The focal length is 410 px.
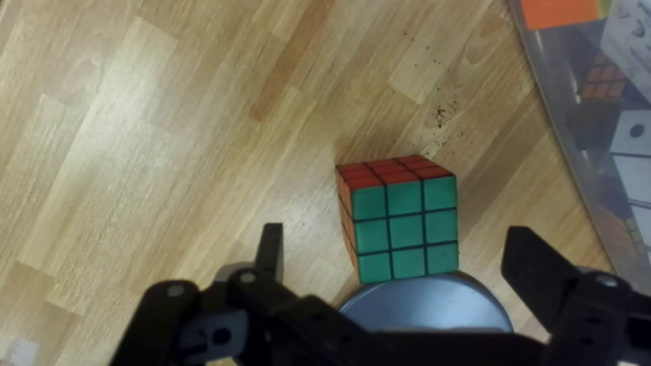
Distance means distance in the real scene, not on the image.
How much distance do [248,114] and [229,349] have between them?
15.6 cm

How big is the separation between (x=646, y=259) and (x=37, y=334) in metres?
0.382

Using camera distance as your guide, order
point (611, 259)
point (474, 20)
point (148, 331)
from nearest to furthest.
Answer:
1. point (148, 331)
2. point (474, 20)
3. point (611, 259)

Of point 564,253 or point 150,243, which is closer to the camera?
point 150,243

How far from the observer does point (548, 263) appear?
0.131 meters

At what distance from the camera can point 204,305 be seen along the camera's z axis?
0.361ft

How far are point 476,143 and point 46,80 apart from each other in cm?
25.6

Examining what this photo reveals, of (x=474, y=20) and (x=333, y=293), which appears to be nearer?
(x=474, y=20)

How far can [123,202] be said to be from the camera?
24.9 cm

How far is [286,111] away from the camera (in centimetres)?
24.3

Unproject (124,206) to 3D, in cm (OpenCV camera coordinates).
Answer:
(-12.4, 1.4, 24.9)

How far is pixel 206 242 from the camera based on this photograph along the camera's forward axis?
0.855ft

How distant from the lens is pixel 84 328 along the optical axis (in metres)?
0.267

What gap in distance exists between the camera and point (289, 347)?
0.300ft

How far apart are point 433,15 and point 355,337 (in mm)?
207

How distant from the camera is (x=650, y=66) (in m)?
0.166

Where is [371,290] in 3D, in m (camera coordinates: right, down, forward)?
(0.031, 0.074, 0.278)

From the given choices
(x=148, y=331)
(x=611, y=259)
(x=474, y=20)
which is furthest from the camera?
(x=611, y=259)

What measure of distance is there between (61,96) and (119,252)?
0.099 metres

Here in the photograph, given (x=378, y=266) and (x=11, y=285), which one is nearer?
(x=378, y=266)

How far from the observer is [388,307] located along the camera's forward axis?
0.282m

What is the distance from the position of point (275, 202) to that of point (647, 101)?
0.194 metres

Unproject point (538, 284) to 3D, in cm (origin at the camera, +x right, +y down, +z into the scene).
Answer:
(7.1, 3.4, 13.6)
